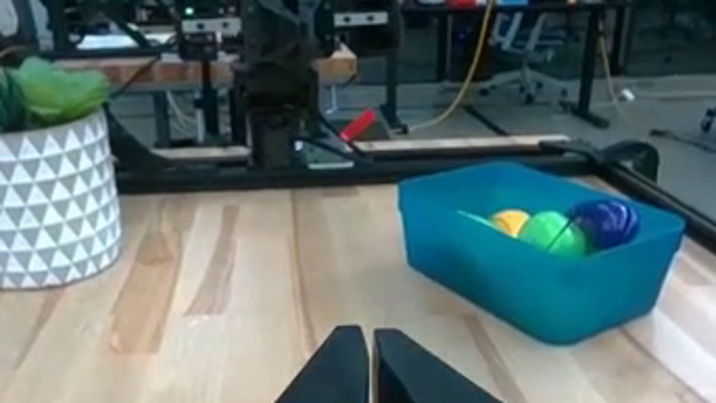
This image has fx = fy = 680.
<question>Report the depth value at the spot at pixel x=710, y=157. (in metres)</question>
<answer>3.987</answer>
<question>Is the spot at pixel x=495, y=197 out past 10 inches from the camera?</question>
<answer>Yep</answer>
